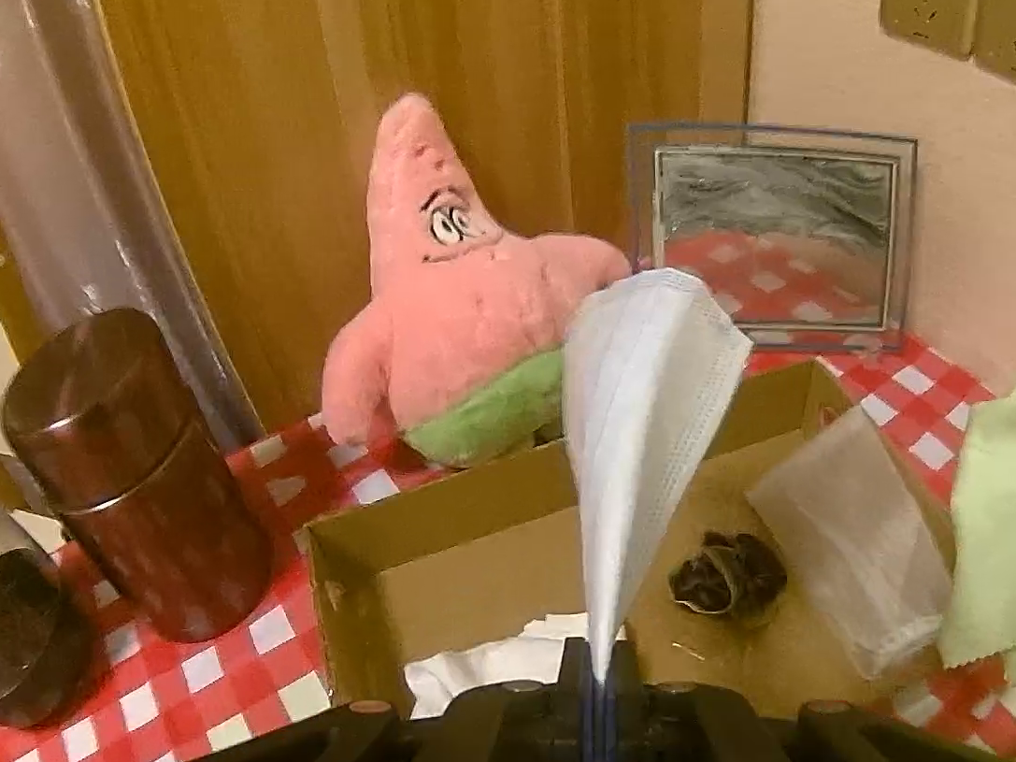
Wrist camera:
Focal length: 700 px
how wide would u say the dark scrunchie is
5.4 centimetres
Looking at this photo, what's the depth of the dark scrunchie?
37.9 centimetres
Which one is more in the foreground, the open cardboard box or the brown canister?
the brown canister
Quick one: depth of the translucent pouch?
37.2 centimetres
